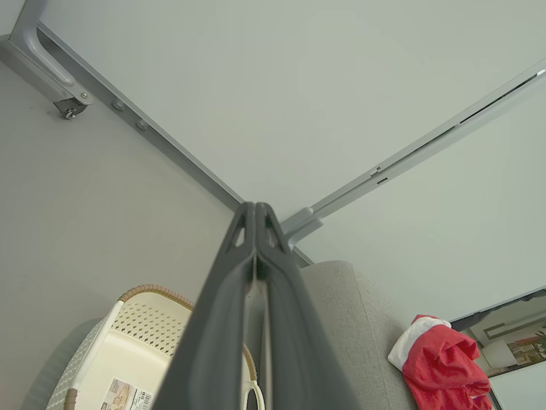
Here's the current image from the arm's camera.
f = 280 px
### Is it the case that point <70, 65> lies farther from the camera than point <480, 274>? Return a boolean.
false

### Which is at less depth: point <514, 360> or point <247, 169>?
point <247, 169>

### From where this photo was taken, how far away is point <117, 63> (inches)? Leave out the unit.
27.0

